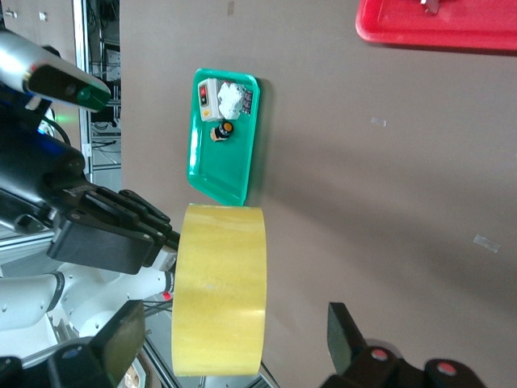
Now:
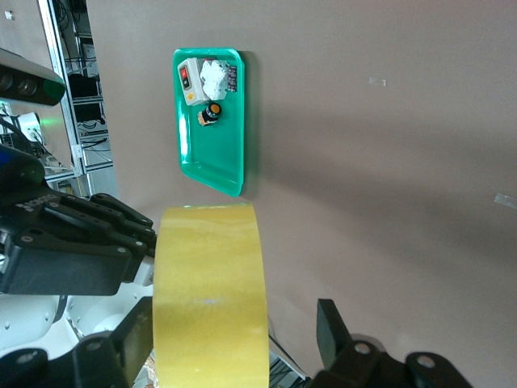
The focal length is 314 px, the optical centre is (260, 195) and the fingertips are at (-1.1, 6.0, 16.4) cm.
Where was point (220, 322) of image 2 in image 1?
[227, 297]
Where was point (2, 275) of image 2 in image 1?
[53, 243]
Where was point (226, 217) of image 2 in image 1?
[240, 216]
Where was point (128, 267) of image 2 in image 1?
[149, 251]
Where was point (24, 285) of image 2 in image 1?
[69, 254]
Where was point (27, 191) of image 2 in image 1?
[70, 180]
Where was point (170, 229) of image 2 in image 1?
[192, 221]
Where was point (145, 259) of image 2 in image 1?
[163, 248]
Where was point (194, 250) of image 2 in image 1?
[211, 238]
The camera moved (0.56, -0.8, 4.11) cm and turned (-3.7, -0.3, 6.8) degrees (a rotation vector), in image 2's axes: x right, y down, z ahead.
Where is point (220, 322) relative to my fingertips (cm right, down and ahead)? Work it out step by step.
In image 1: (227, 297)
Lens distortion: small
Without the rotation = (227, 297) rotated by (3.7, 0.3, -6.8) degrees = (240, 278)
Parallax in y = 278 − 322 = -44 px
Pixels from centre = 278 − 195 = 83 px
Depth = (focal length × move down − pixels from centre × move ahead) / parallax = (314 × (-0.8) − 83 × 4.11) / (-44) = (-251.2 − 341.13) / (-44) = -592.33 / (-44) = 13.5 cm
Right of the camera = (x − centre x) × depth / focal length = (220 − 260) × 13.5 / 314 = -1.7 cm
Down from the camera = (y − centre y) × depth / focal length = (322 − 195) × 13.5 / 314 = 5.5 cm
From the fingertips = (right, down, depth) − fingertips = (-1.7, 5.5, 13.5) − (-1.1, 6.0, 16.4) = (-0.6, -0.5, -2.9) cm
Between the fingers? maybe
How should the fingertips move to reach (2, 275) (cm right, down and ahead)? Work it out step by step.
In image 1: (53, 243)
Lens distortion: small
Without the rotation = (53, 243) rotated by (3.7, 0.3, -6.8) degrees = (63, 246)
Parallax in x = 63 − 2 = 61 px
Pixels from centre = 63 − 260 = -197 px
Depth = (focal length × move right − pixels from centre × move ahead) / parallax = (314 × 0.56 − (-197) × 4.11) / 61 = (175.84 − (-809.67)) / 61 = 985.51 / 61 = 16.2 cm
Right of the camera ≈ -13.5 cm
Down from the camera ≈ 4.2 cm
From the fingertips = (right, down, depth) − fingertips = (-13.5, 4.2, 16.2) − (-1.1, 6.0, 16.4) = (-12.4, -1.8, -0.2) cm
Between the fingers? no
